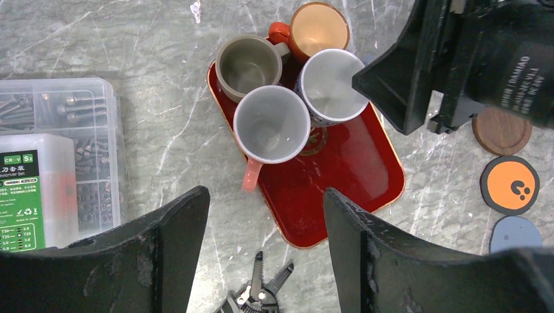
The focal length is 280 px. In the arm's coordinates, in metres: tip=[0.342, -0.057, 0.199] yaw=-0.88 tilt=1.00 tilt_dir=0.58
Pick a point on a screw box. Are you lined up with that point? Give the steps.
Screw box: at (68, 107)
Spot straight below the gripper: (249, 190)
Gap right in the picture: about -0.173 m
Gap up in the picture: about 0.077 m
Picture right, in the arm's axes = (cos(yaw), sin(yaw)) = (cos(-0.88), sin(-0.88)) = (0.637, -0.771)
Picture up, in the arm's axes = (-sin(yaw), cos(yaw)) = (0.771, 0.637)
Move = gap right * picture right + gap up * picture up = -0.173 * (0.637, -0.771) + 0.077 * (0.771, 0.637) = (-0.051, 0.182) m
Target = tip + move = (0.342, -0.057) + (-0.051, 0.182) = (0.291, 0.125) m
Length of the move = sqrt((-0.051)^2 + 0.182^2) = 0.189 m
Lined up (within 0.02 m)? 0.189 >= 0.02, so no
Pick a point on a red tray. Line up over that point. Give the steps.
Red tray: at (347, 161)
Spot straight below the gripper: (249, 190)
Gap right in the picture: about 0.125 m
Gap up in the picture: about 0.035 m
Picture right, in the arm's axes = (cos(yaw), sin(yaw)) = (cos(-0.88), sin(-0.88)) = (0.637, -0.771)
Picture up, in the arm's axes = (-sin(yaw), cos(yaw)) = (0.771, 0.637)
Move = gap right * picture right + gap up * picture up = 0.125 * (0.637, -0.771) + 0.035 * (0.771, 0.637) = (0.107, -0.074) m
Target = tip + move = (0.342, -0.057) + (0.107, -0.074) = (0.449, -0.131) m
Length of the move = sqrt(0.107^2 + (-0.074)^2) = 0.130 m
Lined up to begin with (within 0.02 m)? 0.130 >= 0.02, so no
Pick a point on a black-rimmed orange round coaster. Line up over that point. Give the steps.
Black-rimmed orange round coaster: at (510, 184)
Spot straight below the gripper: (249, 190)
Gap right in the picture: about 0.363 m
Gap up in the picture: about 0.009 m
Picture right, in the arm's axes = (cos(yaw), sin(yaw)) = (cos(-0.88), sin(-0.88)) = (0.637, -0.771)
Picture up, in the arm's axes = (-sin(yaw), cos(yaw)) = (0.771, 0.637)
Move = gap right * picture right + gap up * picture up = 0.363 * (0.637, -0.771) + 0.009 * (0.771, 0.637) = (0.238, -0.274) m
Target = tip + move = (0.342, -0.057) + (0.238, -0.274) = (0.580, -0.331) m
Length of the move = sqrt(0.238^2 + (-0.274)^2) = 0.363 m
Lined up to begin with (within 0.02 m)? 0.363 >= 0.02, so no
